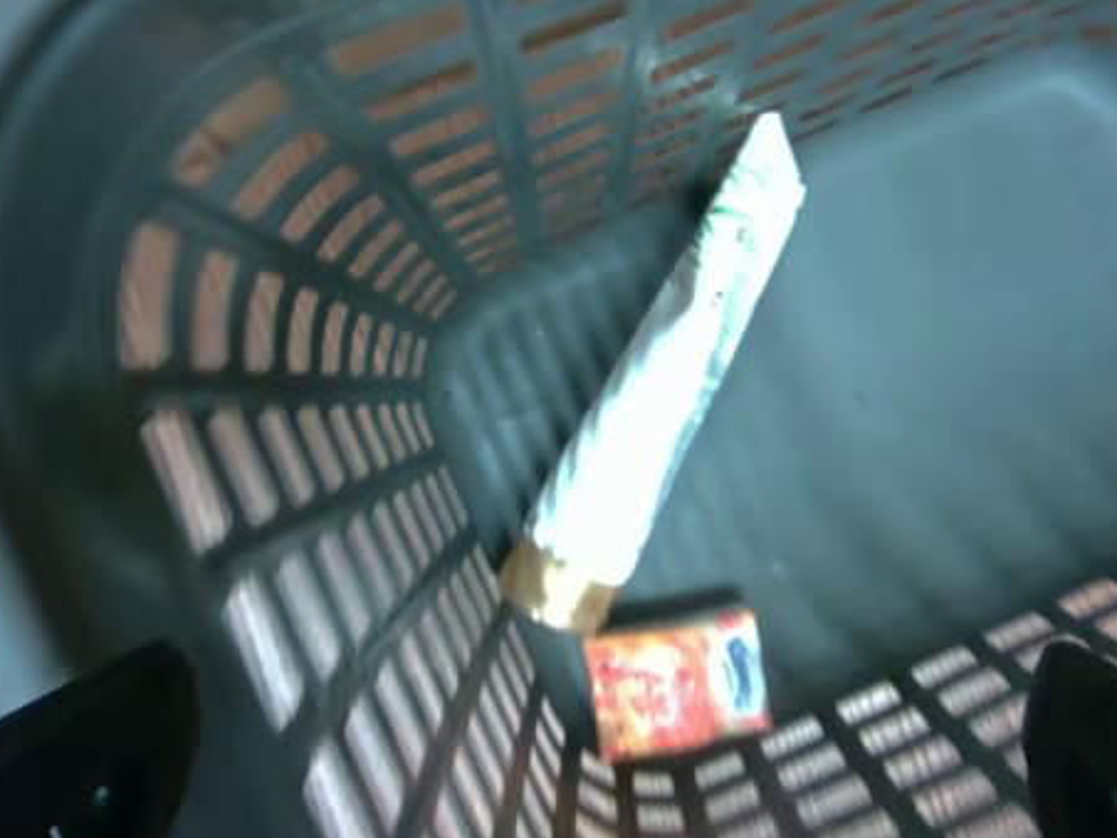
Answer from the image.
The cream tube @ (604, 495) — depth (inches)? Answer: 12.2 inches
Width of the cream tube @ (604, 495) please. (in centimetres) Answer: 3.8 centimetres
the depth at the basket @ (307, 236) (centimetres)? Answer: 19.9 centimetres
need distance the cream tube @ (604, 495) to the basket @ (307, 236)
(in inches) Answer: 6.1 inches
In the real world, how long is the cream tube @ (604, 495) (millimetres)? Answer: 215 millimetres
